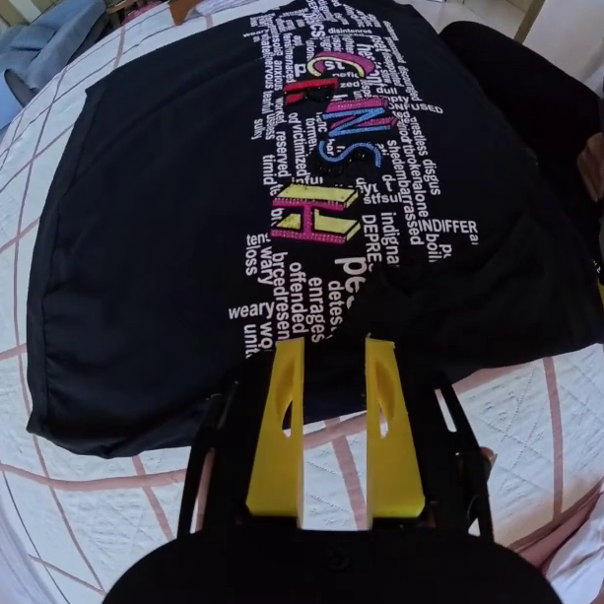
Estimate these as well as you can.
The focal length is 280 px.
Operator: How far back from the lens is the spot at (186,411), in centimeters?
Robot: Roughly 22.1 cm.
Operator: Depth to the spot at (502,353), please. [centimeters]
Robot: About 19.3 cm from the camera.
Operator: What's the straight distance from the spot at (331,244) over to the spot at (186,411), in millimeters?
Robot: Roughly 191 mm.
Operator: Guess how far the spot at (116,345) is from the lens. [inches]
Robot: The depth is 9.5 in.
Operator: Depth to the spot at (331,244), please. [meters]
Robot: Depth: 0.231 m.
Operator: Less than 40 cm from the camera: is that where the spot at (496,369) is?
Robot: Yes
